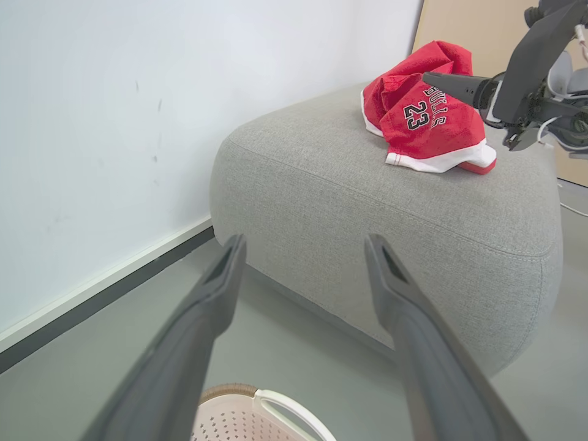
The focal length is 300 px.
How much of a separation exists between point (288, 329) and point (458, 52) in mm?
518

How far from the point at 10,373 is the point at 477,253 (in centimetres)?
71.5

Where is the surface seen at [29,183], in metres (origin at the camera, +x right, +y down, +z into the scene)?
(-0.366, -0.052, 0.408)

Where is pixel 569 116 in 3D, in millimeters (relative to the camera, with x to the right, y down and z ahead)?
(229, -88, 231)

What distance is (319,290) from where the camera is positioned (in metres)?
0.47

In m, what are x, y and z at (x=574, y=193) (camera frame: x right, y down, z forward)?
(1.122, -0.109, 1.100)

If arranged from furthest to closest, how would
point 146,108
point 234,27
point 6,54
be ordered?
point 234,27 → point 146,108 → point 6,54

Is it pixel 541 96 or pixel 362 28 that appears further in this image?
pixel 362 28

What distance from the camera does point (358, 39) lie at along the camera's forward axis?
0.96 m

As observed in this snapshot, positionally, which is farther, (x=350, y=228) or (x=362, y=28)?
(x=362, y=28)

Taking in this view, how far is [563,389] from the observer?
1.595 ft

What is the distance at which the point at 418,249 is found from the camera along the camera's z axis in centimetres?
36.4

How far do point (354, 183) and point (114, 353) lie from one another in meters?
0.49

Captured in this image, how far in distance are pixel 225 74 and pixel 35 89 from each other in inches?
12.99

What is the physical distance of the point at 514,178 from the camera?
403 millimetres

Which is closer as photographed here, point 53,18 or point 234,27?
point 53,18

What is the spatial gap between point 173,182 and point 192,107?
151 mm

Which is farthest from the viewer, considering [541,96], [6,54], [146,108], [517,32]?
[517,32]

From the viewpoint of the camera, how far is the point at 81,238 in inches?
19.52

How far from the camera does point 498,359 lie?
35.7 centimetres

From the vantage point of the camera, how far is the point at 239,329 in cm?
55.3

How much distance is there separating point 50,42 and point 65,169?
16.8 centimetres

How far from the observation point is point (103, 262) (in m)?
0.54
